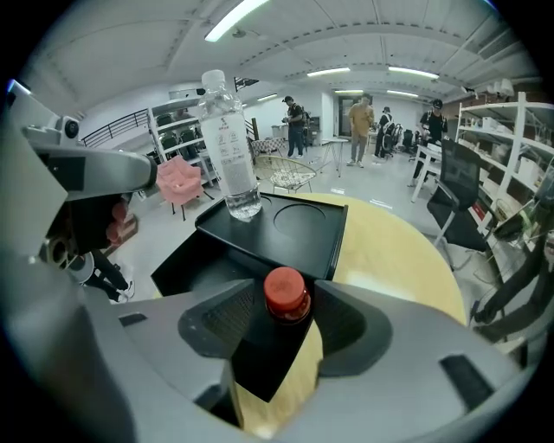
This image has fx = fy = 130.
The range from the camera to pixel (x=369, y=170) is 246.1 centimeters.
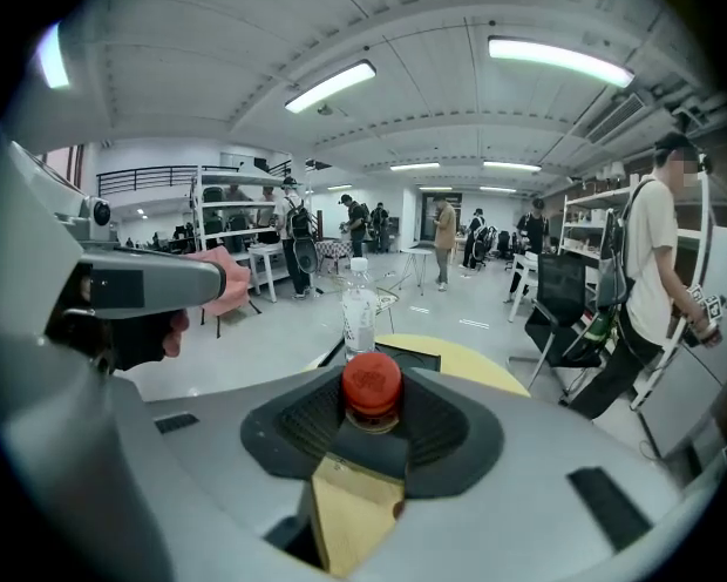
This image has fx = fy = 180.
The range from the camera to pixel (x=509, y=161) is 282.5 centimeters.
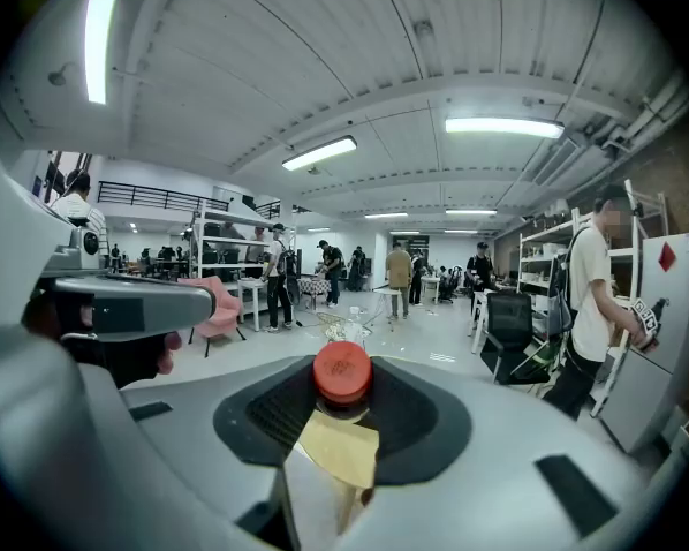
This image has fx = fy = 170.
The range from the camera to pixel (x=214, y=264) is 235.8 centimeters.
